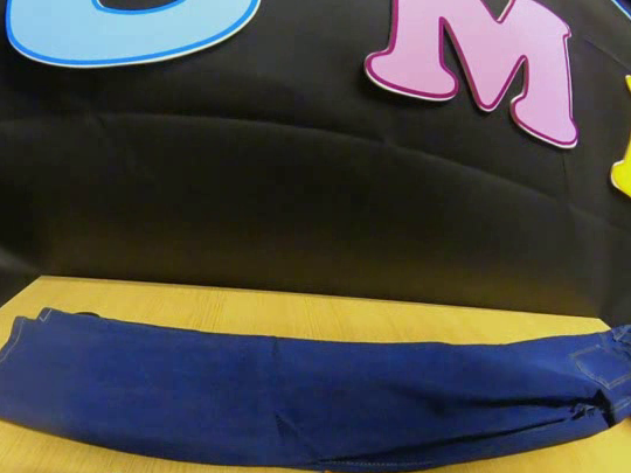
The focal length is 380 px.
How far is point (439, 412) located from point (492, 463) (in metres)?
0.076

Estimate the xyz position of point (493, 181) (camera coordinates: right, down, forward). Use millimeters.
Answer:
(256, -99, 489)

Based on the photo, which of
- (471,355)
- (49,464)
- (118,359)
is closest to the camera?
(49,464)

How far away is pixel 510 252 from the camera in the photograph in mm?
539

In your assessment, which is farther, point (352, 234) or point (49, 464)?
point (352, 234)

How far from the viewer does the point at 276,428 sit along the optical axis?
25.1 cm

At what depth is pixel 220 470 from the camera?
0.202 m

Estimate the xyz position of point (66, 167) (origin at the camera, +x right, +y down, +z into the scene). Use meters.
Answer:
(-0.294, -0.114, 0.382)

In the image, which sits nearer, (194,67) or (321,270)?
(194,67)

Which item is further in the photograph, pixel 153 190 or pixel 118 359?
pixel 153 190

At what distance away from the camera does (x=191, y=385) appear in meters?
0.283

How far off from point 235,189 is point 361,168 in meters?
0.156

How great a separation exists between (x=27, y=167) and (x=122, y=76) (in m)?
0.180

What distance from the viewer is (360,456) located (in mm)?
235

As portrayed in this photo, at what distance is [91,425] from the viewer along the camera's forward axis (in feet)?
0.675

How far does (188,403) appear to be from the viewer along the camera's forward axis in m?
0.259

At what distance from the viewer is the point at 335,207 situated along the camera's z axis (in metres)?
0.476

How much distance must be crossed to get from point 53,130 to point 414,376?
51.4cm

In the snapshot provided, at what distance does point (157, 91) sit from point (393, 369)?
0.423 meters

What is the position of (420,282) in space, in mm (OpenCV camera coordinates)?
(161, 71, 553)

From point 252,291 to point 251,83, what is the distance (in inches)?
12.49

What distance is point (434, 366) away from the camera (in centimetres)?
36.9

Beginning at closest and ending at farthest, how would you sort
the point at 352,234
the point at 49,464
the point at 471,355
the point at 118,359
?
1. the point at 49,464
2. the point at 118,359
3. the point at 471,355
4. the point at 352,234
